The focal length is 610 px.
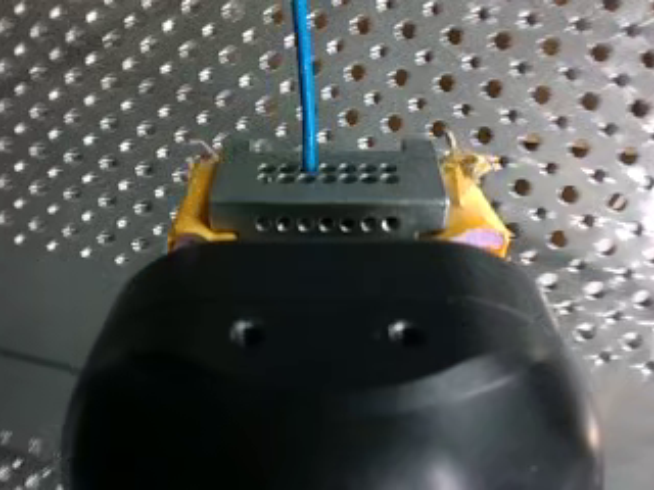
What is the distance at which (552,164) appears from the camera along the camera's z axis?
0.900 ft

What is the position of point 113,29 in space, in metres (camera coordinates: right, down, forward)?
(-0.104, -0.105, 0.296)

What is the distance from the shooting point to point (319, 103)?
0.935ft

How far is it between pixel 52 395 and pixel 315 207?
290 millimetres

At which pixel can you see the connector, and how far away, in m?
[330, 188], 0.124 m

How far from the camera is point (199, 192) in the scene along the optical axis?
0.429 feet

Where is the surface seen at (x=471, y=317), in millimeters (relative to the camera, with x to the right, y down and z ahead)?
(19, 9, 80)

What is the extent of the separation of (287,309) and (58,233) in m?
0.28

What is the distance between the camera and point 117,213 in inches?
12.43

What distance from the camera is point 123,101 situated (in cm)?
30.3

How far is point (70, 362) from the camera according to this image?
34.0 cm

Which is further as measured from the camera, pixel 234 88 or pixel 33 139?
pixel 33 139

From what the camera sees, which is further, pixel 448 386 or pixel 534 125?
pixel 534 125

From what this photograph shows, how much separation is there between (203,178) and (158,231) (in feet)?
0.62

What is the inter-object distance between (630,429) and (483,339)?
255 millimetres

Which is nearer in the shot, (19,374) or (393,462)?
(393,462)

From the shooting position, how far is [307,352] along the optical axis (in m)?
0.07

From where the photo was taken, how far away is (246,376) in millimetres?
72
